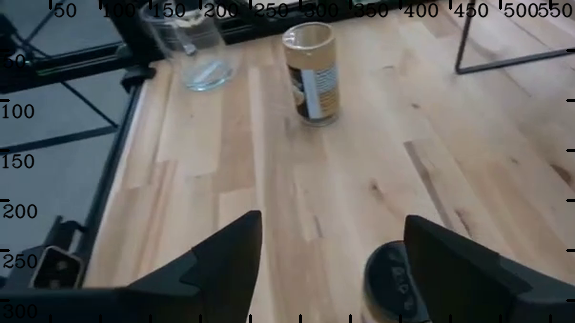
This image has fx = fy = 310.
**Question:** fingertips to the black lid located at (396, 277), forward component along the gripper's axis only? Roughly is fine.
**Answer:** 4 cm

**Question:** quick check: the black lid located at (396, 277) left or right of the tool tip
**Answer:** Right

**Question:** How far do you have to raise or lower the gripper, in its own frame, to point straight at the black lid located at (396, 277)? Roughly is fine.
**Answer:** Down by 5 cm

